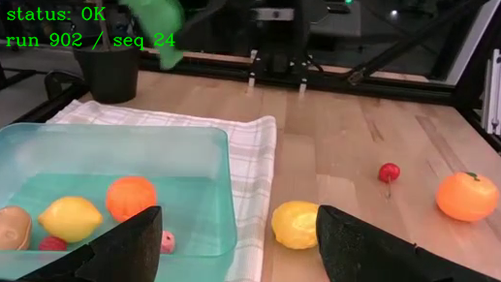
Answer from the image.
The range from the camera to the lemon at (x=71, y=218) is 11 inches.
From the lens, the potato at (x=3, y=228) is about 10 inches away.
